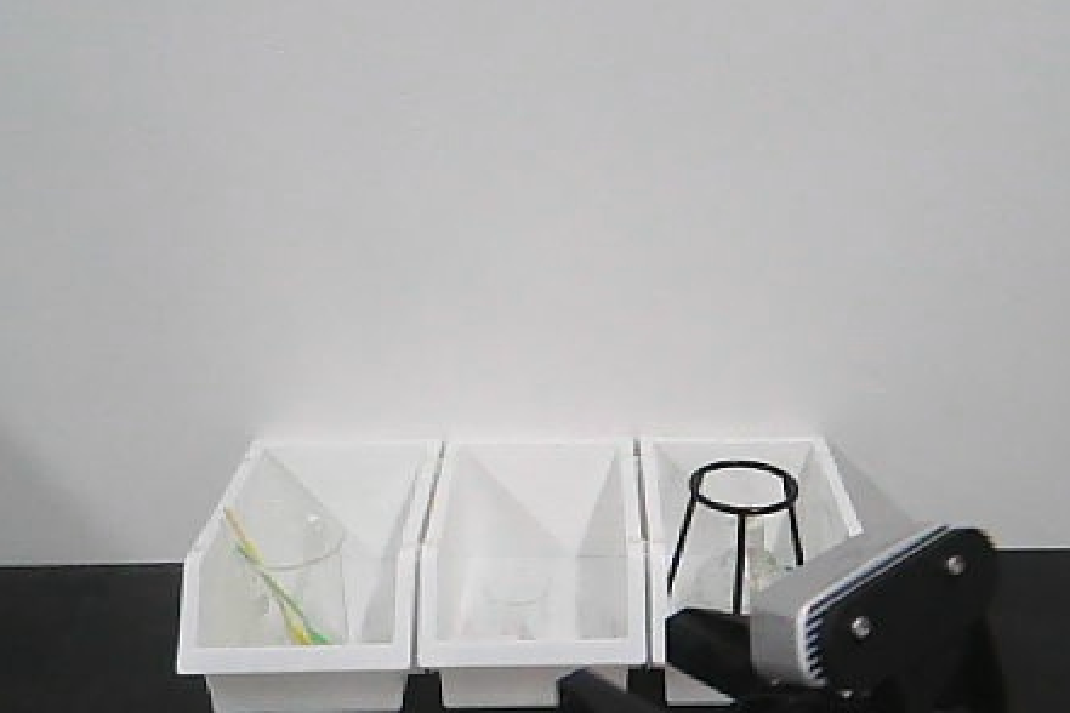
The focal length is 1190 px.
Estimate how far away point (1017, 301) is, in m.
0.954
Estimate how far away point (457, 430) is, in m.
0.982
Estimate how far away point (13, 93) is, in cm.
86.2
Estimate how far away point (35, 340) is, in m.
0.947
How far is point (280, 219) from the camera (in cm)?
90.9
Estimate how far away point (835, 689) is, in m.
0.319
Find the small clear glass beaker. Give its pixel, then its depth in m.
(515, 619), 0.922 m
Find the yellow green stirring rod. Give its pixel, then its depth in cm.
(304, 631), 90.1 cm
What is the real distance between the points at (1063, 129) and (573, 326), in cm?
40.1
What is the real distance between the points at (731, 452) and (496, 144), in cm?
30.8
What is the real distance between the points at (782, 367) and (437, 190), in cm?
30.6
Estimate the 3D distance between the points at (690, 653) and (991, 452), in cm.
62.8
